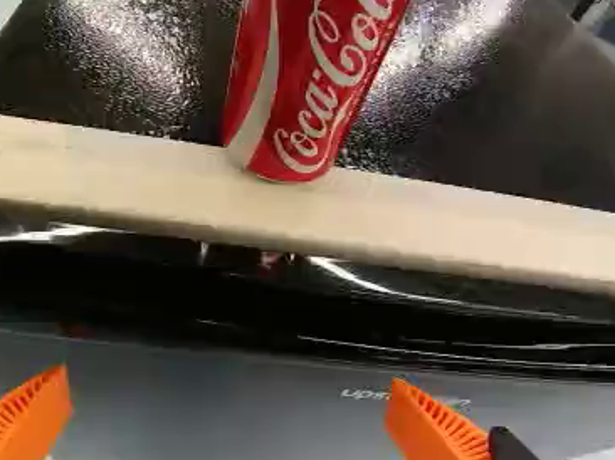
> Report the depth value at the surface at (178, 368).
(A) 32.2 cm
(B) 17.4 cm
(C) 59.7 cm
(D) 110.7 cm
B
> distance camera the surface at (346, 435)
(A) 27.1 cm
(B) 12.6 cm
A
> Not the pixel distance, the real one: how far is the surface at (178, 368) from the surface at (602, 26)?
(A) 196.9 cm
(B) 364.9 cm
B
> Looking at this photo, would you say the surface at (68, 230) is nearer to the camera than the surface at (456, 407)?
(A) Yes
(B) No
A
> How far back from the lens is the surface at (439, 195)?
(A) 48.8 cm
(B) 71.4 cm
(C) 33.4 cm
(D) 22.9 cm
D
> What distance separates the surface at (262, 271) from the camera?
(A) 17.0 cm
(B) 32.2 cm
A
